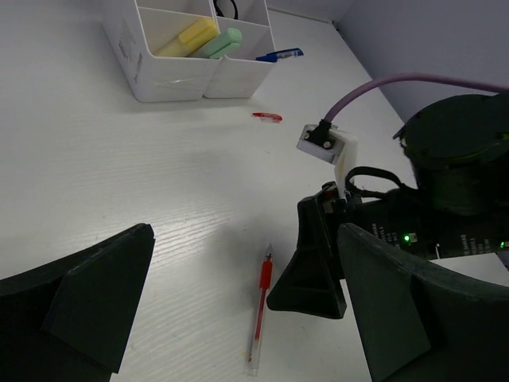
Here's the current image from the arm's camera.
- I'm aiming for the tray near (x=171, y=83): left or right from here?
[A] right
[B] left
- [B]
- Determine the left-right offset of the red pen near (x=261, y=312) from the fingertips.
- Right 10 mm
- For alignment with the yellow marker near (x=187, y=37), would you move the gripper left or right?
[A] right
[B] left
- [B]
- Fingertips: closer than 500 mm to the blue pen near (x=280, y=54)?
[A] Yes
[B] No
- [A]
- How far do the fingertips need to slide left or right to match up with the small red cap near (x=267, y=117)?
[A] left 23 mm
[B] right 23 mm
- [B]
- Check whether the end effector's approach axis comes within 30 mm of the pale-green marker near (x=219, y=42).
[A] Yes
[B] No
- [B]
